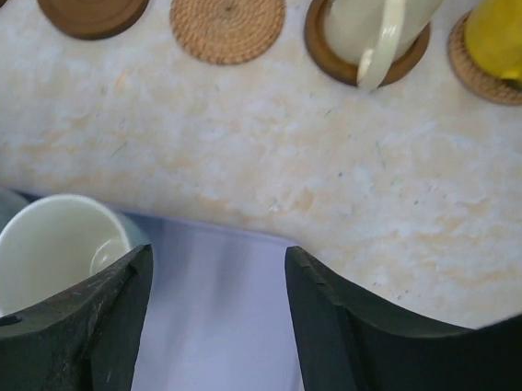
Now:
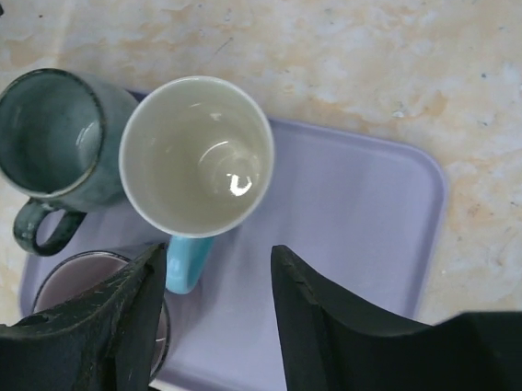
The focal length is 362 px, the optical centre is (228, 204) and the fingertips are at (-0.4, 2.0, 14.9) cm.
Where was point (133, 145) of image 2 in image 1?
[3, 257]
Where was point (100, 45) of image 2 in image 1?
[3, 149]
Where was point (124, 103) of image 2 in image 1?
[10, 211]
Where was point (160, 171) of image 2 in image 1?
[38, 277]
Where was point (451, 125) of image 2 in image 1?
[318, 217]
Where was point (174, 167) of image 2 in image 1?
[57, 270]
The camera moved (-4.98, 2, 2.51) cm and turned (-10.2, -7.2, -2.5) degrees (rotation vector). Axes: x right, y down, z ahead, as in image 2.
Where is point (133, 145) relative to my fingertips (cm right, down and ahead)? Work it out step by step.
Same point in image 1: (3, 257)
Lens distortion: small
With the camera's turn undone = (3, 257) rotated by (10.2, 7.2, 2.5) degrees = (63, 183)
Parallax in x = 63 - 133 = -70 px
Pixels from centre = 63 - 228 = -165 px
Depth = (focal length * move right - pixels from centre * move ahead) / parallax = (362 * (-4.98) - (-165) * 2.51) / (-70) = (-1802.76 - (-414.15)) / (-70) = -1388.61 / (-70) = 19.8 cm
Right of the camera = (x - centre x) * depth / focal length = (133 - 228) * 19.8 / 362 = -5.2 cm
Down from the camera = (y - centre y) * depth / focal length = (145 - 204) * 19.8 / 362 = -3.2 cm
Offset = (right, down, depth) - fingertips = (-5.2, -3.2, 19.8) - (-0.4, 2.0, 14.9) = (-4.8, -5.2, 4.9) cm
Between the fingers? no
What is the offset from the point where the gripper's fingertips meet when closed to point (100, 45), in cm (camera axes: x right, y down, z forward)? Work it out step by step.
Same point in image 1: (3, 149)
Lens distortion: small
With the camera's turn undone = (3, 149) rotated by (10.2, 7.2, 2.5) degrees = (57, 78)
Parallax in x = 57 - 100 = -43 px
Pixels from centre = 57 - 228 = -171 px
Depth = (focal length * move right - pixels from centre * move ahead) / parallax = (362 * (-4.98) - (-171) * 2.51) / (-43) = (-1802.76 - (-429.21)) / (-43) = -1373.55 / (-43) = 31.9 cm
Right of the camera: about -11.3 cm
Down from the camera: about -14.2 cm
Offset = (right, down, depth) - fingertips = (-11.3, -14.2, 31.9) - (-0.4, 2.0, 14.9) = (-10.9, -16.2, 17.0) cm
Between the fingers? no
